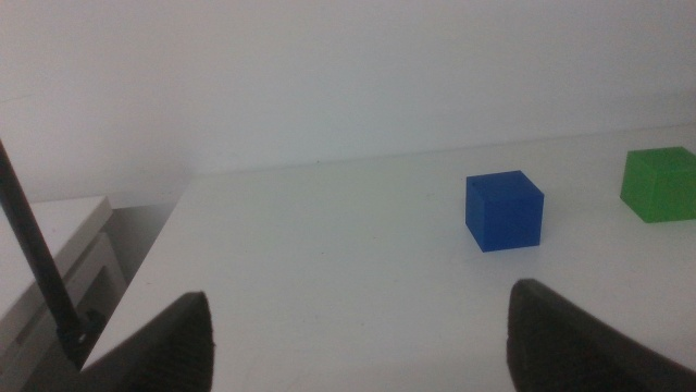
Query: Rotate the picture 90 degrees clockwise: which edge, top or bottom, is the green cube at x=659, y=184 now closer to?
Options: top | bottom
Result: bottom
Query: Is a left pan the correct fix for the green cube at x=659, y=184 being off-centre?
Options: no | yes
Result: no
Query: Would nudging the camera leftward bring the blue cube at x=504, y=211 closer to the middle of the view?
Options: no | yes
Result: no
